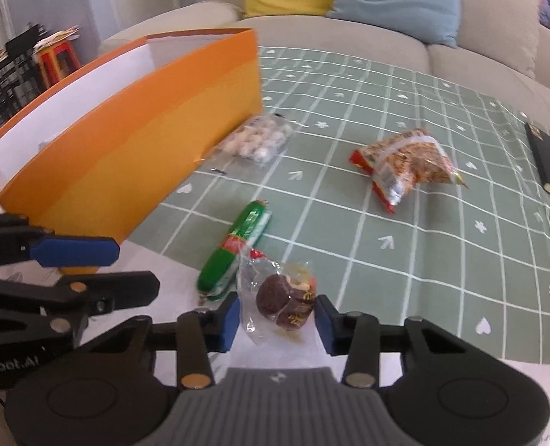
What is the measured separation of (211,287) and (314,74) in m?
0.410

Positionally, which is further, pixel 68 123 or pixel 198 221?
pixel 68 123

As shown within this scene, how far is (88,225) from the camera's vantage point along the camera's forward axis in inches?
7.29

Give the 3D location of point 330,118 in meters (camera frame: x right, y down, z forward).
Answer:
(0.069, -0.132, 0.329)

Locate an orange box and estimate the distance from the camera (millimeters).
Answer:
(132,146), 195 millimeters

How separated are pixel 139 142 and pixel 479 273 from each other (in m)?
0.295

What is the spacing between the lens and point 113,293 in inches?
4.10

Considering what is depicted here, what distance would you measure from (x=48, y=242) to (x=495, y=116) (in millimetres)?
588

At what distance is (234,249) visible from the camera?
0.614ft

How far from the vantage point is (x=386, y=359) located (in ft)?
0.471

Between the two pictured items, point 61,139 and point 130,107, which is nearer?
point 61,139

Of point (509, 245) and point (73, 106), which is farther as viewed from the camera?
point (73, 106)

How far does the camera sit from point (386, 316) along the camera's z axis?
0.561ft

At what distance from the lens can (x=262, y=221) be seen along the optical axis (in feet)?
0.682

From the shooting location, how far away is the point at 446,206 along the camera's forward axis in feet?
0.743

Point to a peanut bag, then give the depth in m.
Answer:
(405, 169), 0.206 m

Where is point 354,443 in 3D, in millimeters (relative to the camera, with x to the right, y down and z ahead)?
(14, 38, 36)

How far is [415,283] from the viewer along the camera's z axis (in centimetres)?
18.4

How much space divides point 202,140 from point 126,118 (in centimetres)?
9.7

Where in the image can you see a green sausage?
[239,244]

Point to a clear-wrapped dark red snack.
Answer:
[285,300]
